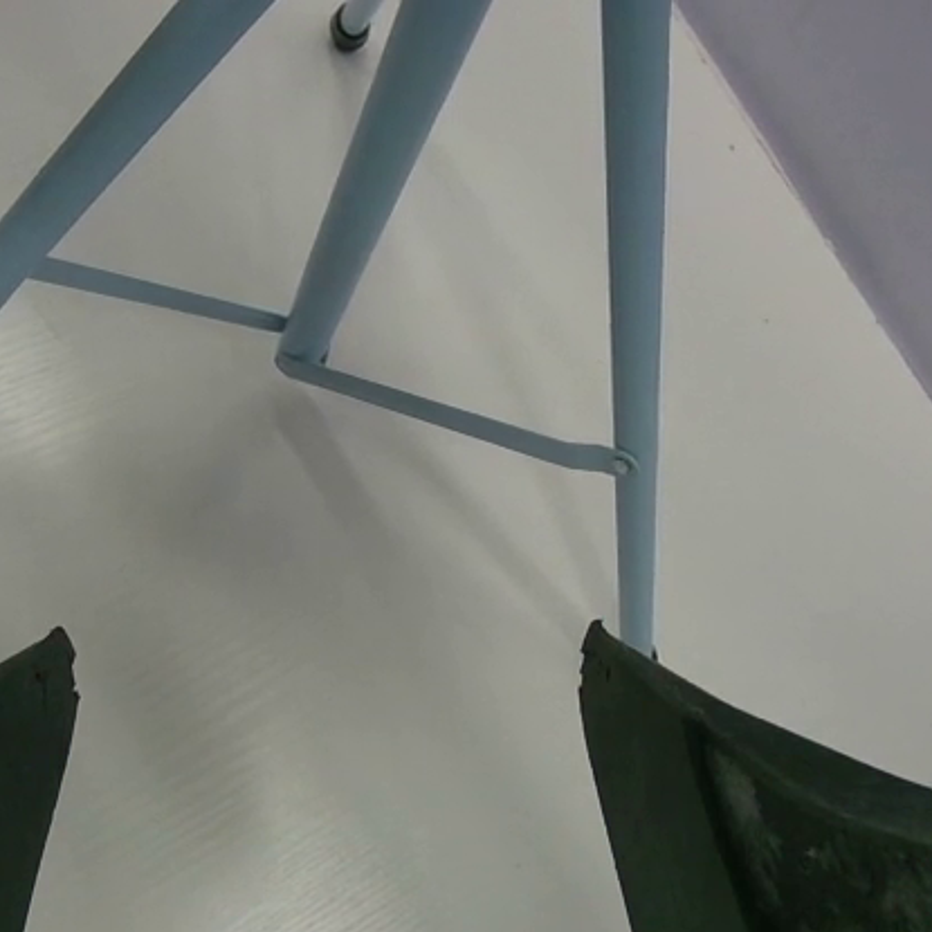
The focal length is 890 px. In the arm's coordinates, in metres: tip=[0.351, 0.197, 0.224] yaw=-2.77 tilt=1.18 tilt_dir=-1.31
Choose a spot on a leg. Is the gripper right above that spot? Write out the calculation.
Leg: at (183, 50)
Where the gripper would land: (203, 748)
Offset right in the picture ≈ -0.030 m
Offset up in the picture ≈ 0.122 m
Picture right, in the arm's axes = (cos(yaw), sin(yaw)) = (cos(-2.77), sin(-2.77)) = (-0.932, -0.363)
Picture up, in the arm's axes = (-sin(yaw), cos(yaw)) = (0.363, -0.932)
Move = offset right * picture right + offset up * picture up = -0.030 * (-0.932, -0.363) + 0.122 * (0.363, -0.932) = (0.072, -0.103) m
Target = tip + move = (0.351, 0.197) + (0.072, -0.103) = (0.423, 0.094) m
Distance to move = sqrt(0.072^2 + (-0.103)^2) = 0.126 m
Lined up (within 0.02 m)? 0.126 >= 0.02, so no
